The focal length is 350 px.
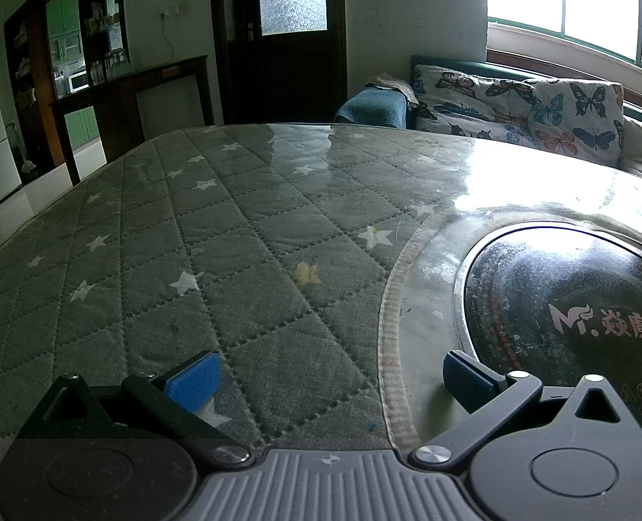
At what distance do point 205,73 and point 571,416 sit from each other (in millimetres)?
2492

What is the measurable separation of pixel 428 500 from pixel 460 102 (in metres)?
1.739

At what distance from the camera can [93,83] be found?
6.093 feet

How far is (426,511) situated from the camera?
0.045 m

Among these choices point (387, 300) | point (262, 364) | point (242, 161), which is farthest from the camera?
point (242, 161)

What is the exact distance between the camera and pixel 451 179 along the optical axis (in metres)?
0.321

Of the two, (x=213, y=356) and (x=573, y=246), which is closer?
(x=213, y=356)

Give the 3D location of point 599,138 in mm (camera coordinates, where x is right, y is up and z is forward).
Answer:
(1392, 635, 1253)

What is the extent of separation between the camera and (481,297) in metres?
0.193

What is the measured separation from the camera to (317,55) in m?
1.951

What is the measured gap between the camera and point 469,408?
106 millimetres

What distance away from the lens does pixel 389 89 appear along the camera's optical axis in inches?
55.15

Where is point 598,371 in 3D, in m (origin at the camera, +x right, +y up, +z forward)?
(0.152, -0.060, 0.138)

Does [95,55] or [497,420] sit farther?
[95,55]

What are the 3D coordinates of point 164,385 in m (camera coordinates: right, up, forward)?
(-0.051, -0.040, 0.100)

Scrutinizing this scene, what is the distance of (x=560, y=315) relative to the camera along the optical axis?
0.575 feet

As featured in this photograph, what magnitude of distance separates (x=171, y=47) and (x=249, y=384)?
2617mm

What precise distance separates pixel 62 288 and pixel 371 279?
0.233 metres

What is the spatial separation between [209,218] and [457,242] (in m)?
0.198

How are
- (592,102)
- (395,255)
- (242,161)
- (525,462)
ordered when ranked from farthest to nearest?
(592,102), (242,161), (395,255), (525,462)

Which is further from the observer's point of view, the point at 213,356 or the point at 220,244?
the point at 220,244

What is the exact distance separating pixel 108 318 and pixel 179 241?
8.7 cm

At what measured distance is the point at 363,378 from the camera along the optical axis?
15.2 cm
